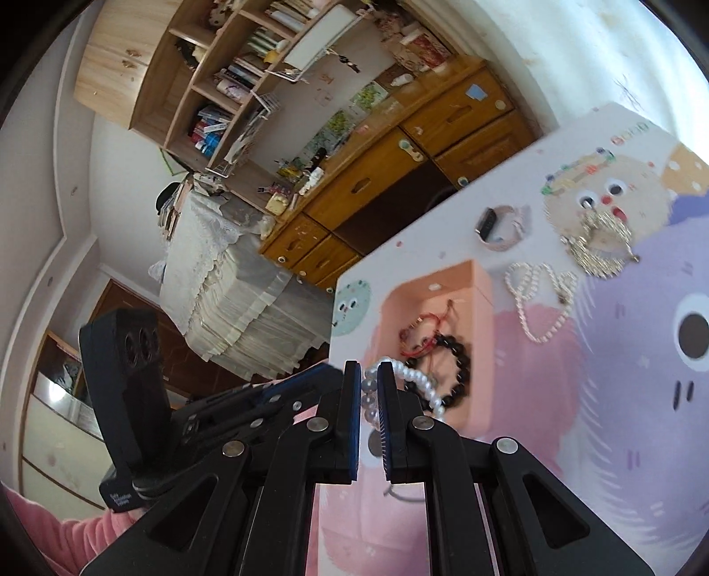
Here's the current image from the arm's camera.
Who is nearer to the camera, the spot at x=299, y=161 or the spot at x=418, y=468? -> the spot at x=418, y=468
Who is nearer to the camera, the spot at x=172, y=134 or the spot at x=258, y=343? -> the spot at x=172, y=134
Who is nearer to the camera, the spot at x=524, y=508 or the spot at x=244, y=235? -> the spot at x=524, y=508
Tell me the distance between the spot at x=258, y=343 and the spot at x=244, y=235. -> 747 mm
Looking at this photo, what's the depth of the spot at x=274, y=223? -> 1174 mm
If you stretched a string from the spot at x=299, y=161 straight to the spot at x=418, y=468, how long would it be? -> 1579 mm
